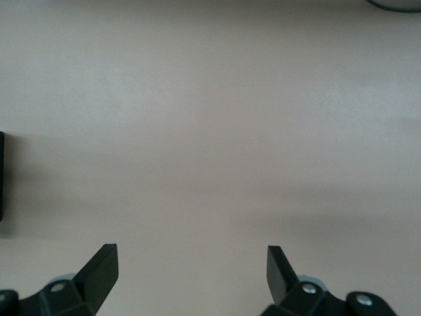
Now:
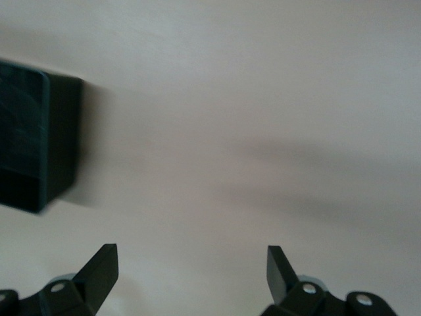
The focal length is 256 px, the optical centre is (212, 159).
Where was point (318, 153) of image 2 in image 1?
[188, 168]
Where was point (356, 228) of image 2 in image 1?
[231, 223]
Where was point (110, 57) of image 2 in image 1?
[25, 115]
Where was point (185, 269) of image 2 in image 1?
hidden
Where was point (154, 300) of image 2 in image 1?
out of view
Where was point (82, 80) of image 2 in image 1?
[4, 135]
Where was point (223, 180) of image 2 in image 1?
[122, 198]
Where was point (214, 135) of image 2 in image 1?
[109, 164]
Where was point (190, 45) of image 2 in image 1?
[83, 101]
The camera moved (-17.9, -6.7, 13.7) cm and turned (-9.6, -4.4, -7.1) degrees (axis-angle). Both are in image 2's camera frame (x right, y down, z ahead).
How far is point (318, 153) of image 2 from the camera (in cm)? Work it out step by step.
In image 1: (188, 168)
Lens distortion: small
Corrected for the turn = (188, 168) rotated by (9.6, 4.4, 7.1) degrees = (209, 123)
Disparity in x = 209 − 318 = -109 px
Pixels from centre = 209 − 212 = -3 px
Depth = (focal length × move right − pixels from centre × move ahead) ÷ disparity = (256 × (-17.9) − (-3) × 13.7) ÷ (-109) = (-4582.4 − (-41.1)) ÷ (-109) = -4541.3 ÷ (-109) = 41.7 cm
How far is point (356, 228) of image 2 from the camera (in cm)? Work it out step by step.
In image 1: (231, 223)
Lens distortion: small
Corrected for the turn = (231, 223) rotated by (9.6, 4.4, 7.1) degrees = (245, 182)
Disparity in x = 245 − 356 = -111 px
Pixels from centre = 245 − 212 = 33 px
Depth = (focal length × move right − pixels from centre × move ahead) ÷ disparity = (256 × (-17.9) − 33 × 13.7) ÷ (-111) = (-4582.4 − 452.1) ÷ (-111) = -5034.5 ÷ (-111) = 45.4 cm
